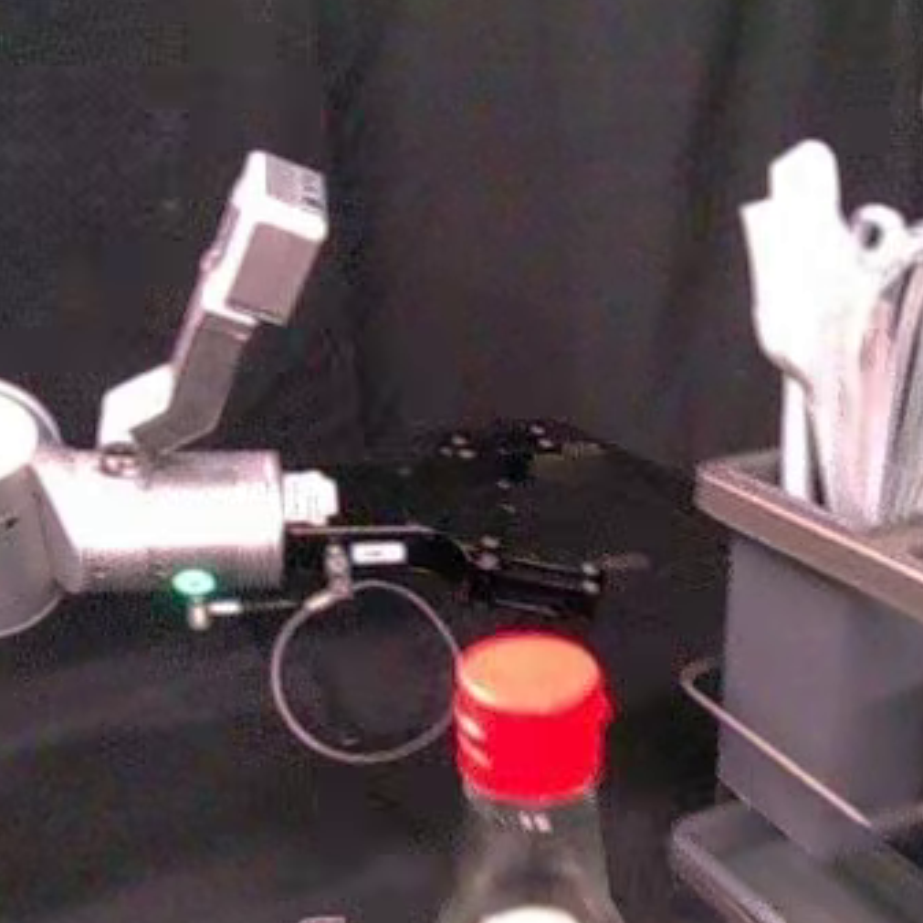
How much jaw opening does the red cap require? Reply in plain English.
1.2 inches

